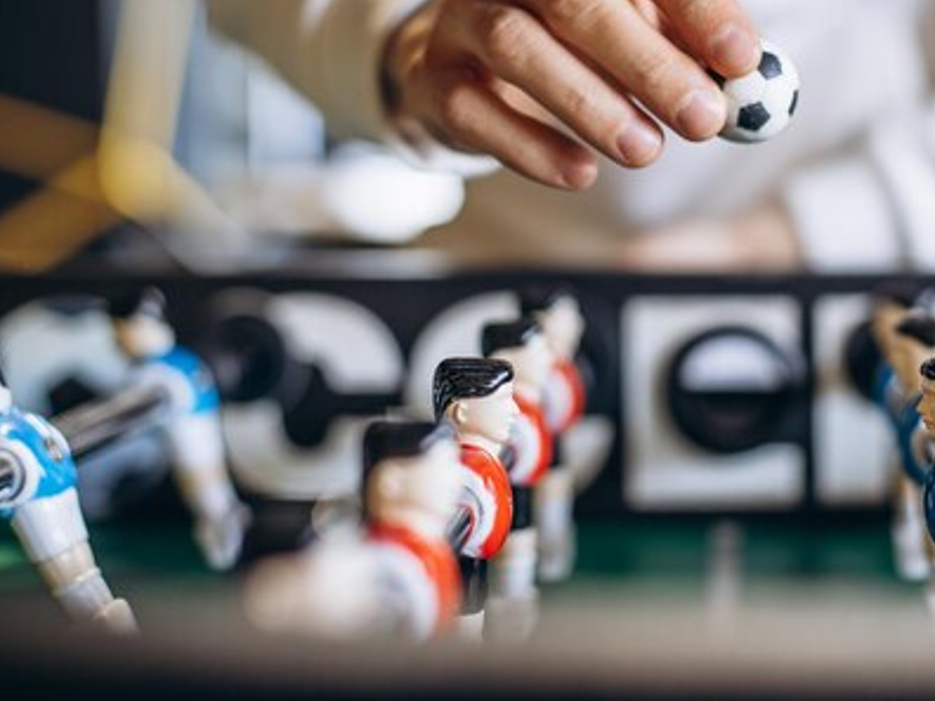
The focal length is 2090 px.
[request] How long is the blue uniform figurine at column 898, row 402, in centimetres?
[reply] 10.2 centimetres
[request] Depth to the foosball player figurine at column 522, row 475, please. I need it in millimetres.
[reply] 695 millimetres
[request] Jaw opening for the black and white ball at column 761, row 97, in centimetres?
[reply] 3.4 centimetres
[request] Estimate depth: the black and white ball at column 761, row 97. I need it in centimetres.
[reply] 71.8 centimetres
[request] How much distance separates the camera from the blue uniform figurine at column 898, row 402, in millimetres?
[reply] 762 millimetres
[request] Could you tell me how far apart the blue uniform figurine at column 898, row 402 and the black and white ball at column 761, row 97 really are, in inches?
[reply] 5.1 inches
